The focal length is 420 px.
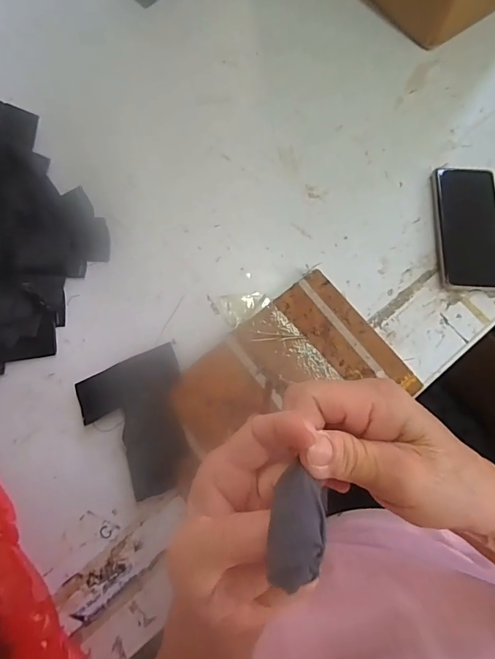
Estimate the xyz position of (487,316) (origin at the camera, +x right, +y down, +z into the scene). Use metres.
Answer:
(0.280, -0.017, 0.503)

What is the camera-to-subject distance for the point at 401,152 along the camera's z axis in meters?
0.555

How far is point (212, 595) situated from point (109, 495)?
29.2 cm

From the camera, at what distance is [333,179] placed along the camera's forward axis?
54.4 cm

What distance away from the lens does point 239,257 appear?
1.688 ft

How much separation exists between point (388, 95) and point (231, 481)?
579mm

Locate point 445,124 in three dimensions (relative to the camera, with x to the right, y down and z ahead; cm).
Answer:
(26.6, -27.7, 56.6)

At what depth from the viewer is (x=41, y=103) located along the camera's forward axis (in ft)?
1.780

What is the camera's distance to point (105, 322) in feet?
1.616

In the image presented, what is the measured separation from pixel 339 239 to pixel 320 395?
350mm

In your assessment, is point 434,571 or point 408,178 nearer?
point 434,571

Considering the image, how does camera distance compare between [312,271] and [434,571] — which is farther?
[312,271]

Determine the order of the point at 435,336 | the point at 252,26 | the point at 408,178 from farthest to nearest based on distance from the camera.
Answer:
the point at 252,26 → the point at 408,178 → the point at 435,336

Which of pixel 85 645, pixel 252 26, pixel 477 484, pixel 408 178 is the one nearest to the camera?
pixel 477 484

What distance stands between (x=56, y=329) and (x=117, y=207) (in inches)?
6.64

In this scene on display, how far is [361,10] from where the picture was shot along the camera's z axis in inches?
24.18

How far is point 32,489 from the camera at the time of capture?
44.8 cm

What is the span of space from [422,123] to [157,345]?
0.458 meters

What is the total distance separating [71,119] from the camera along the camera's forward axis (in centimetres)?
54.1

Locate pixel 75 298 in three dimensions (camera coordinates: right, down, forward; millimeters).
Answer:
(-203, -37, 491)

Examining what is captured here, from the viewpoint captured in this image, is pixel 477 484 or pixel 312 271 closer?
pixel 477 484

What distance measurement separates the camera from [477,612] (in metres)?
0.261

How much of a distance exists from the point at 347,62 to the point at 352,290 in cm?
34.6
